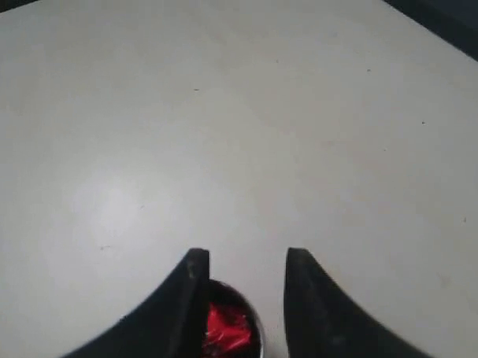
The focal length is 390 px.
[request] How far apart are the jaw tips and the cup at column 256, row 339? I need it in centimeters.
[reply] 7.5cm.
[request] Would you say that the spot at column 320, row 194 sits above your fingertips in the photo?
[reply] Yes.
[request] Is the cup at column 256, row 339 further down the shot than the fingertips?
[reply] Yes.
